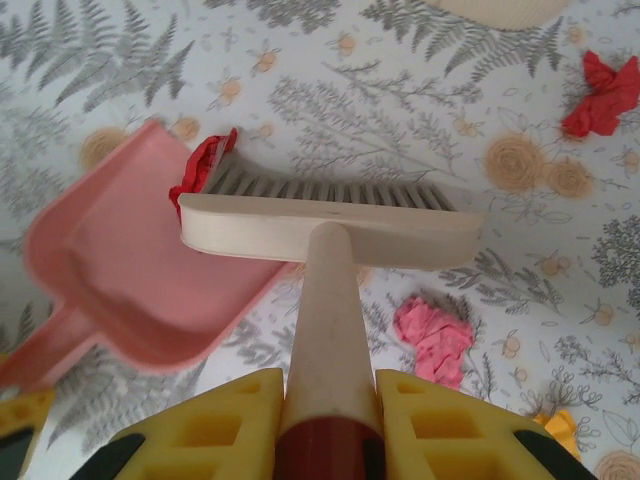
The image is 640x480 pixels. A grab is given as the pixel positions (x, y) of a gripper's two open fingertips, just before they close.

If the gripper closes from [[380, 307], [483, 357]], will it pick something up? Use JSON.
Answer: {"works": true}

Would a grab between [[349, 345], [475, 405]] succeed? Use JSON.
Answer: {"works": false, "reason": "slips"}

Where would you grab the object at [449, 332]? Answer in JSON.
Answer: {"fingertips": [[412, 384], [452, 300]]}

